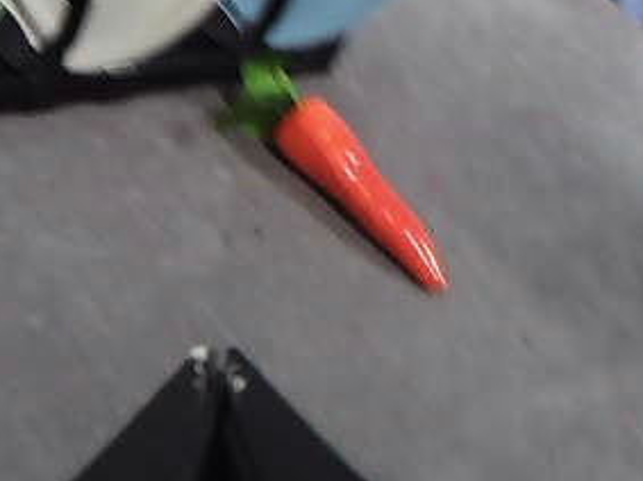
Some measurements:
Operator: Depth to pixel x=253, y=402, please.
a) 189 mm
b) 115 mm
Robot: b)
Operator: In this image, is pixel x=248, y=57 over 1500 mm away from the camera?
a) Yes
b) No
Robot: b)
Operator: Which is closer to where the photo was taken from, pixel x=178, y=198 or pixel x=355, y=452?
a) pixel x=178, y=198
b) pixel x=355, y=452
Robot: b)
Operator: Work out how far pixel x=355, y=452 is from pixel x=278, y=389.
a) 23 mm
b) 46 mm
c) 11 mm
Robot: b)
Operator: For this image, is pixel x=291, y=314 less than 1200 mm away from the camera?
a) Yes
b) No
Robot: a)
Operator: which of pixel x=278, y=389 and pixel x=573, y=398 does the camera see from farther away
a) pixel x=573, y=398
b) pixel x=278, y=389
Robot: a)
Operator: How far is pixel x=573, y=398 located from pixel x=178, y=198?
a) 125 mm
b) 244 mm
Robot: b)
